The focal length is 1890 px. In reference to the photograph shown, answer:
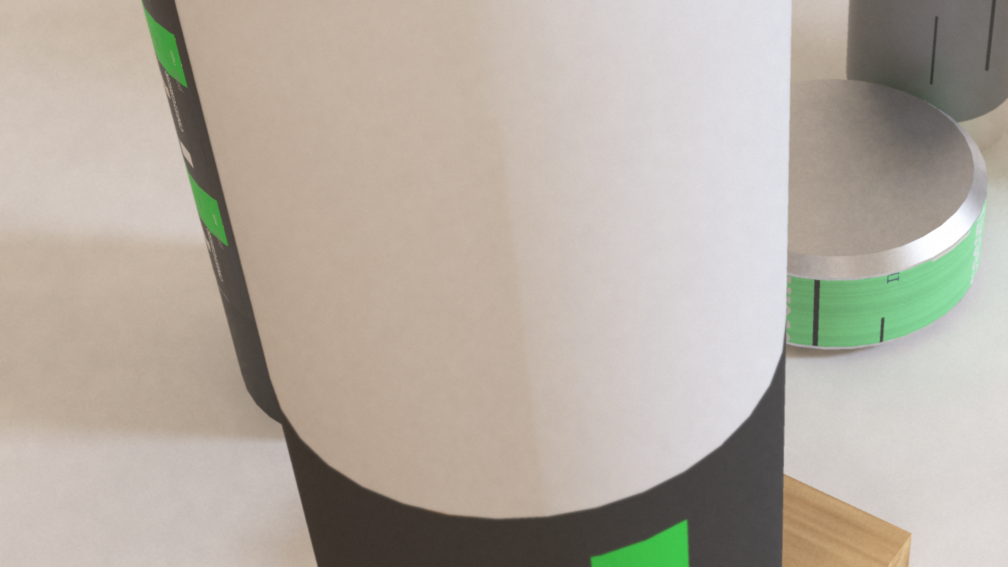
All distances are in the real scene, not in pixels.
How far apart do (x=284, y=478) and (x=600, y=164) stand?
11.02 inches

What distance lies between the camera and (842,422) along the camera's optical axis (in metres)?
0.503

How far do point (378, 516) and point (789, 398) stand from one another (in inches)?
9.16

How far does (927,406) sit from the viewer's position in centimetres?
50.4

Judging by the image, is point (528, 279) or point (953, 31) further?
point (953, 31)

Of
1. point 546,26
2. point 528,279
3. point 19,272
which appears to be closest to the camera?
point 546,26

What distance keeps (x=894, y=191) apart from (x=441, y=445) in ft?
0.878

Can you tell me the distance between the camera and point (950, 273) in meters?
0.512

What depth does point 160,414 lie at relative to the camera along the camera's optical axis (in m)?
0.528

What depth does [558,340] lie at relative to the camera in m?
0.263

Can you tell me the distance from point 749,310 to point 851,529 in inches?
6.55

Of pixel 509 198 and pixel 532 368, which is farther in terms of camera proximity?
pixel 532 368

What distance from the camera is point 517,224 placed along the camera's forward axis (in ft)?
0.813

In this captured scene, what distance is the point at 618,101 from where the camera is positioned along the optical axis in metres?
0.238

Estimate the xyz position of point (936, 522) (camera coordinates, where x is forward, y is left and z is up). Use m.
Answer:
(0.476, -0.109, -0.060)

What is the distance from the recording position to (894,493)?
1.588 ft

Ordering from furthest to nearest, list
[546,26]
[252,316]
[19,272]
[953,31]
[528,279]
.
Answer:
1. [19,272]
2. [953,31]
3. [252,316]
4. [528,279]
5. [546,26]

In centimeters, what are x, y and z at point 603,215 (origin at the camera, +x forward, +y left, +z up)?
(25.0, -1.3, 0.9)

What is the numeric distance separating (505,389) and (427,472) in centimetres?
2.4

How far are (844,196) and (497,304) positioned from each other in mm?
276

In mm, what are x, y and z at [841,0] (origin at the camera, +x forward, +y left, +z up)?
(641, -115, 96)

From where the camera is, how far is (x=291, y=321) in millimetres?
280
